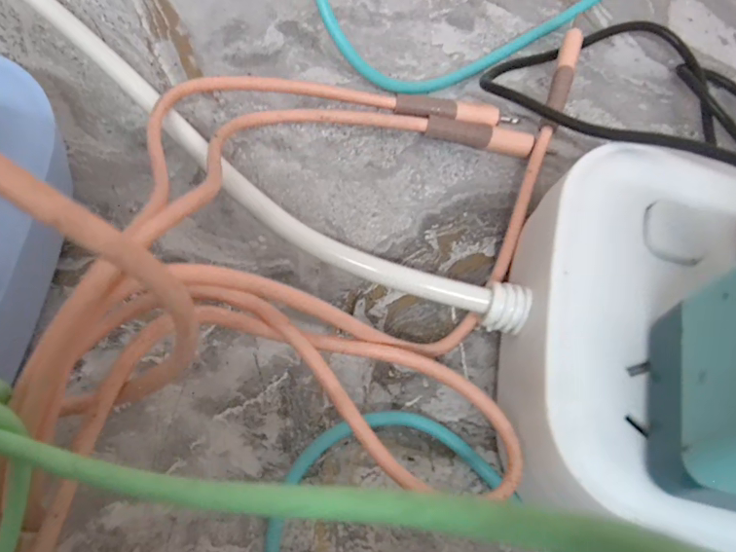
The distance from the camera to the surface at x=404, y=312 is 19.0 centimetres.
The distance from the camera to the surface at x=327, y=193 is 20.1 centimetres.
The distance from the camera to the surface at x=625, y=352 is 16.5 centimetres.
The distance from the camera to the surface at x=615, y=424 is 15.6 centimetres.
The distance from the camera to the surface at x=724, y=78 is 25.5 centimetres.
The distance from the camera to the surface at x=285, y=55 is 21.9 centimetres.
